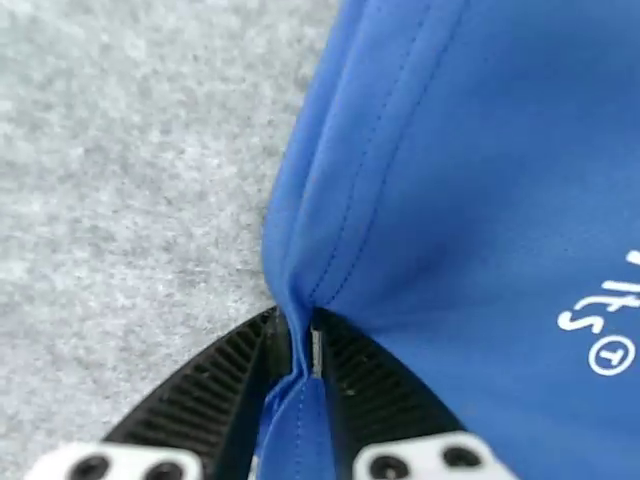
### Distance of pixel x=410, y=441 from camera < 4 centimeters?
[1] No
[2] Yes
1

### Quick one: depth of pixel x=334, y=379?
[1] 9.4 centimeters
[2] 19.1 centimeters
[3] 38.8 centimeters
1

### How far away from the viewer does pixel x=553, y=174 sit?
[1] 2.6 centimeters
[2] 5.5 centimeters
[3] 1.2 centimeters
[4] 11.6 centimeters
4

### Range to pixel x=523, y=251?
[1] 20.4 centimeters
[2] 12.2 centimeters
2

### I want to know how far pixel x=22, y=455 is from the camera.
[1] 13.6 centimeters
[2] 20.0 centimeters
1

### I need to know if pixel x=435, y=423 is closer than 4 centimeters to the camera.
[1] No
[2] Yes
1

